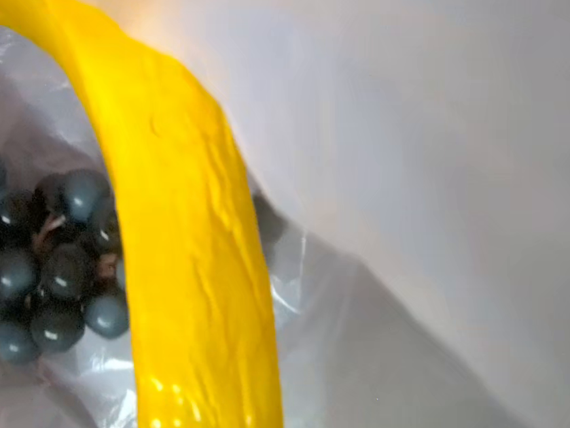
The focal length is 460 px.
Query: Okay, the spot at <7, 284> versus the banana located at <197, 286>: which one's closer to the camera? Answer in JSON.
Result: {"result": "banana located at <197, 286>"}
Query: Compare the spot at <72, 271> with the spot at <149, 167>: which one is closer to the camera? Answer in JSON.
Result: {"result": "spot at <149, 167>"}
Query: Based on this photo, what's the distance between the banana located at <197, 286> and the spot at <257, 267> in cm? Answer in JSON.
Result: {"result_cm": 0.9}
